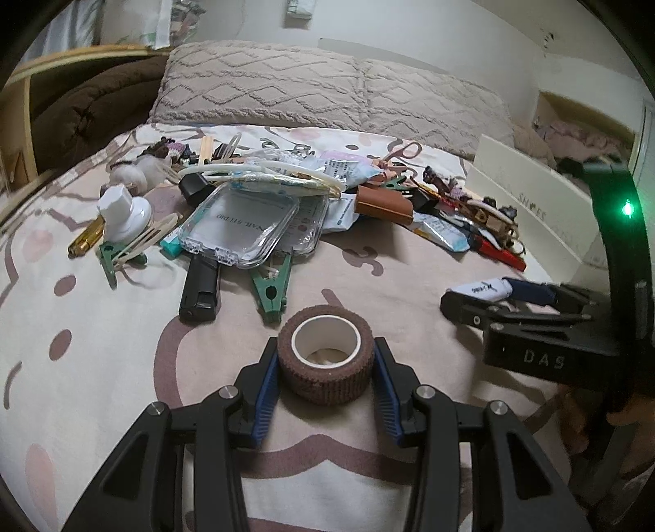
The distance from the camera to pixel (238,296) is 146 millimetres.
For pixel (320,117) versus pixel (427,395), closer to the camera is pixel (427,395).
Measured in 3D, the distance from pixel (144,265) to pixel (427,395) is 185 millimetres.
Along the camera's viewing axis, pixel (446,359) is 127 millimetres out.
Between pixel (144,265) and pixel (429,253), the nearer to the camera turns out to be pixel (144,265).
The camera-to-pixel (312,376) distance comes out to 90 millimetres.
